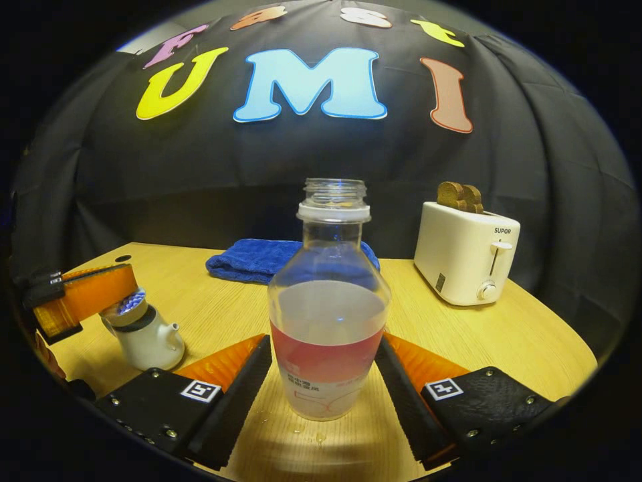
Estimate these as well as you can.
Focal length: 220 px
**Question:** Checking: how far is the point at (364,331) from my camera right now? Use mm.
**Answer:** 78 mm

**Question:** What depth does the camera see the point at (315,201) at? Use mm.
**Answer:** 75 mm

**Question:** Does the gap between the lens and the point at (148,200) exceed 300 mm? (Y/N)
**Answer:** Y

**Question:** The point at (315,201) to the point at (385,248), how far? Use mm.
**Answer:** 462 mm

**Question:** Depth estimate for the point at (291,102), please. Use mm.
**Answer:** 385 mm

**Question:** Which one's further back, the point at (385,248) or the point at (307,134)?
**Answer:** the point at (385,248)

